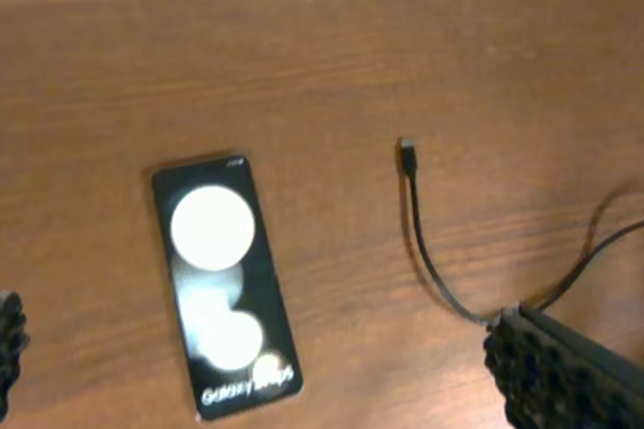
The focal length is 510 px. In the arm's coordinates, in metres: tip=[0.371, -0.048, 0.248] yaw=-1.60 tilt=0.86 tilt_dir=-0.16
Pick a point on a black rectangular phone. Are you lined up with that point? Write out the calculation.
Black rectangular phone: pixel (244, 368)
Where the gripper would land if lowered vertically: (203, 348)
Error right in the picture ≈ 0.026 m
Error up in the picture ≈ -0.011 m
Picture right, in the arm's axes = (cos(yaw), sin(yaw)) = (cos(-1.60), sin(-1.60)) = (-0.029, -1.000)
Picture up, in the arm's axes = (-sin(yaw), cos(yaw)) = (1.000, -0.029)
Move = error right × picture right + error up × picture up = 0.026 × (-0.029, -1.000) + (-0.011) × (1.000, -0.029) = (-0.012, -0.026) m
New position = tip + move = (0.371, -0.048) + (-0.012, -0.026) = (0.359, -0.074) m
Length of the move = √((-0.012)² + (-0.026)²) = 0.029 m
Lined up (within 0.02 m)? 0.029 ≥ 0.02, so no
